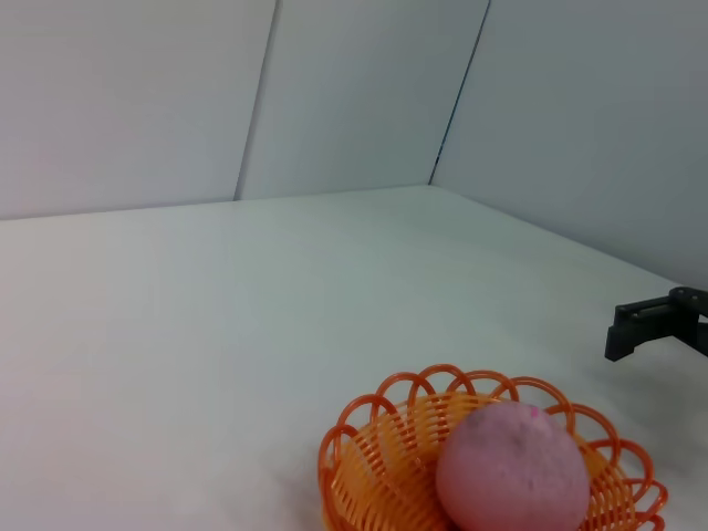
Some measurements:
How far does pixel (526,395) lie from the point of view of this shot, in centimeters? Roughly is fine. 42 centimeters
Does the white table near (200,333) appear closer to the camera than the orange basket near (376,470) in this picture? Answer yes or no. No
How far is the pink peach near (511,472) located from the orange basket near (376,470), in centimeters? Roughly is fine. 6 centimeters
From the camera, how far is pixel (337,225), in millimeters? 651 millimeters
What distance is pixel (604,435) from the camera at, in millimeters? 404 millimeters
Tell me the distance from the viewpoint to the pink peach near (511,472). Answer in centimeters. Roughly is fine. 26 centimeters
